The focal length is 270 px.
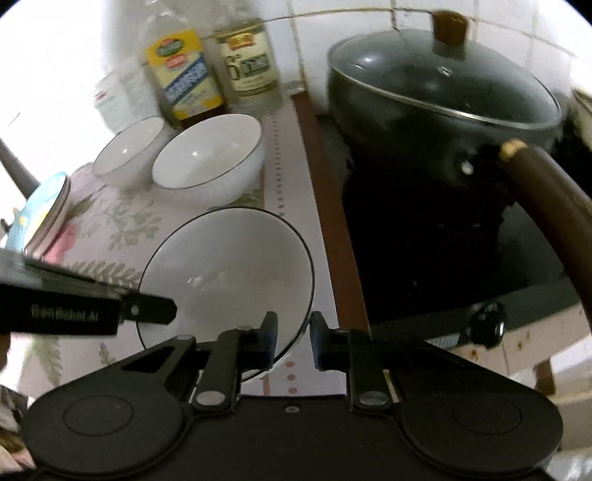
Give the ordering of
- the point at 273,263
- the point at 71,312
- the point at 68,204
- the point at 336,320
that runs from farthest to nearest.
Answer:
the point at 68,204 > the point at 336,320 > the point at 273,263 > the point at 71,312

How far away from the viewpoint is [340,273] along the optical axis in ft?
0.685

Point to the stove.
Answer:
[437,236]

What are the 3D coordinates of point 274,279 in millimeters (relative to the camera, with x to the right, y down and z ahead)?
(-10, 13, 162)

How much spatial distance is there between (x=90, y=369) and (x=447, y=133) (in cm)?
34.4

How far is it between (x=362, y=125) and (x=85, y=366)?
328 mm

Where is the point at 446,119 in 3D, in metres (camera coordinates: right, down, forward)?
(0.106, -0.094, 0.148)

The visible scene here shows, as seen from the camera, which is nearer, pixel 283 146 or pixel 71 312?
pixel 71 312

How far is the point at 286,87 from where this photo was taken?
1.176ft

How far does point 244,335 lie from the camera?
96mm

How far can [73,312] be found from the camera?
0.263 ft

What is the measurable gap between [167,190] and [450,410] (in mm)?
235

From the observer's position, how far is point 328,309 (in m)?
0.197

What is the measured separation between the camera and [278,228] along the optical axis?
154 millimetres

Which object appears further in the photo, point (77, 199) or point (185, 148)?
point (77, 199)

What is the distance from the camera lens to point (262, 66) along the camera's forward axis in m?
0.287

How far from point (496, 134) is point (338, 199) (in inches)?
5.79

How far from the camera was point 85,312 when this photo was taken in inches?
3.38
